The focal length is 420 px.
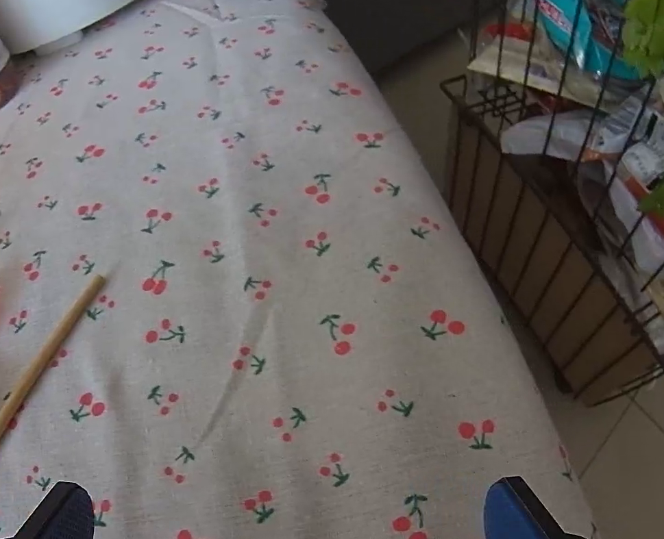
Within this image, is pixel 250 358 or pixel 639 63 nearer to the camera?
pixel 639 63

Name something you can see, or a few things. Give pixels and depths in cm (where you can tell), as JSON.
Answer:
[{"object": "black wire rack", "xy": [599, 218]}, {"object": "bamboo chopstick", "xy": [20, 391], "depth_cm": 19.2}]

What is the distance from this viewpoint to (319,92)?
283 mm

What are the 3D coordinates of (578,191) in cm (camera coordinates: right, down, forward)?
(18.7, -6.4, 35.4)

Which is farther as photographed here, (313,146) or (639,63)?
(313,146)

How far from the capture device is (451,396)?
0.607ft

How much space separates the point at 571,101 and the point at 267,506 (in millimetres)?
318

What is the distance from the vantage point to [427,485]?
167mm

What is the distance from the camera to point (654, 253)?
0.933ft

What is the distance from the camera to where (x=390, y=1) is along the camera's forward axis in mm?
640

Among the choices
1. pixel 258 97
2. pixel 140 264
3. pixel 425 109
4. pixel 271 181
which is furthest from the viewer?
pixel 425 109

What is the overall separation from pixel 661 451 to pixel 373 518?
1.609 ft

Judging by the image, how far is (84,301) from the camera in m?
0.217

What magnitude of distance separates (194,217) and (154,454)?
0.378 feet

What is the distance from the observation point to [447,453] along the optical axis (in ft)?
0.568

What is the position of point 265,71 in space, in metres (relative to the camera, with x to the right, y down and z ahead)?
(-0.039, -0.124, 0.297)

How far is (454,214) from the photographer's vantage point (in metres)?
0.548

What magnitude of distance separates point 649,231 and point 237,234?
0.830 feet
